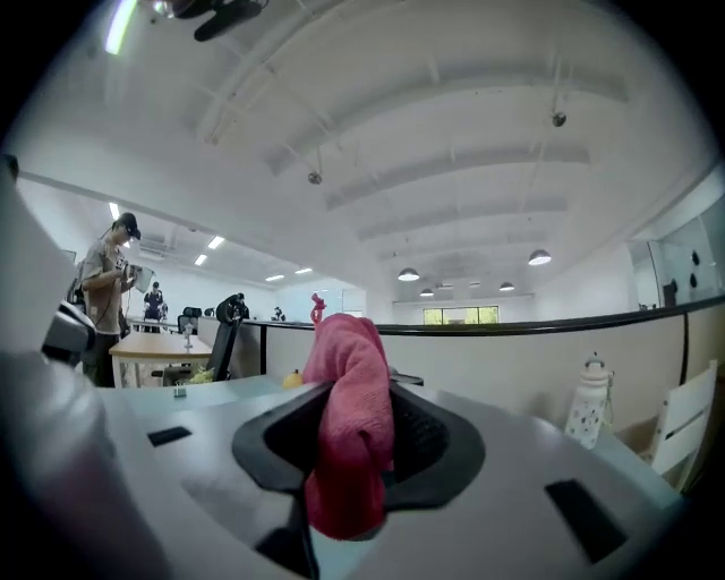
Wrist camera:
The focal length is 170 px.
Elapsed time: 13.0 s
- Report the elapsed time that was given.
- 13.0 seconds
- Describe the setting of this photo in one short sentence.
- It is a large indoor room like an office, with a white ceiling, hanging lamps and desks.
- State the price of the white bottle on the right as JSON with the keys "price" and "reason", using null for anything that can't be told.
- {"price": null, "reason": "The photo doesn't show what the bottle cost."}
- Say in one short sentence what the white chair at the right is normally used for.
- It is normally used for sitting on.
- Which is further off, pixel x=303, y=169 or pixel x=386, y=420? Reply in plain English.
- Pixel x=303, y=169, it's more distant.
